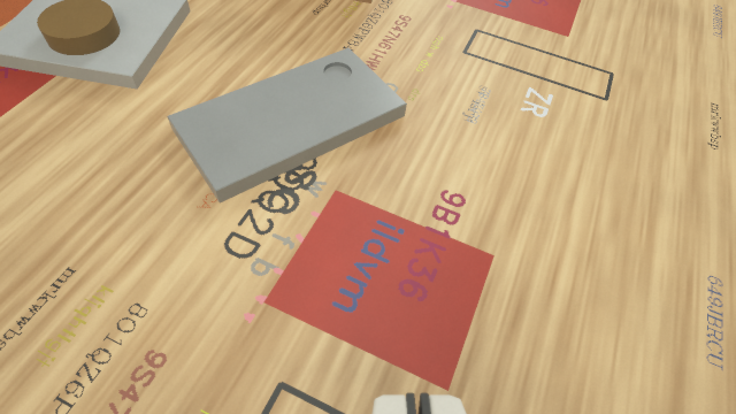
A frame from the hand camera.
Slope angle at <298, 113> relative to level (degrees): 0
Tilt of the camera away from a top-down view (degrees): 35
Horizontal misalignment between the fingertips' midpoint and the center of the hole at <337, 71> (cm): 22.6
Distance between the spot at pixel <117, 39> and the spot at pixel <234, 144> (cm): 12.5
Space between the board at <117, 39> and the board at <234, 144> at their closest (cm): 4.4
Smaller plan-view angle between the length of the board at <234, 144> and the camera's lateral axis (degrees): 36
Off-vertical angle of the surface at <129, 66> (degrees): 89
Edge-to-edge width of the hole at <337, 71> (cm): 1.8
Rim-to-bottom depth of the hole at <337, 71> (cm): 0.3
